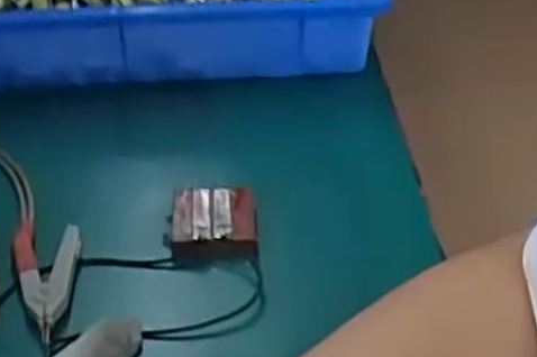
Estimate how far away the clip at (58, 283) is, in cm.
46.3
